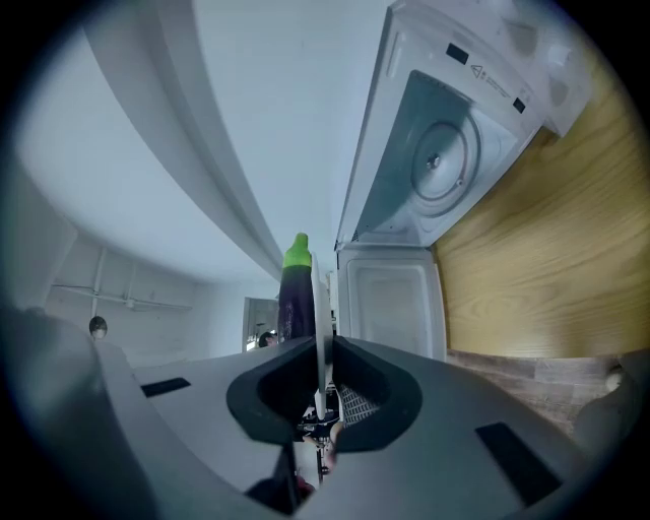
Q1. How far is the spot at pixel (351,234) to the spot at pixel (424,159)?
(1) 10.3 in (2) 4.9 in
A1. 1

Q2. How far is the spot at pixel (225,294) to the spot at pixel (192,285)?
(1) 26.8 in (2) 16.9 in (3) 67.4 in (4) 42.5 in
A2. 1

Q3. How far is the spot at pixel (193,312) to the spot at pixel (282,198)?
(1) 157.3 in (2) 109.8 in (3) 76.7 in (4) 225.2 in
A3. 2

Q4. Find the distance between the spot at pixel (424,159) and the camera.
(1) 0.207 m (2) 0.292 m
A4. 2

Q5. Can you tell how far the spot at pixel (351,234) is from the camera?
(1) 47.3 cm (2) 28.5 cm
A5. 2

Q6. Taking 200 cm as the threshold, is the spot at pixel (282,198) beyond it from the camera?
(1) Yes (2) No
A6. 2

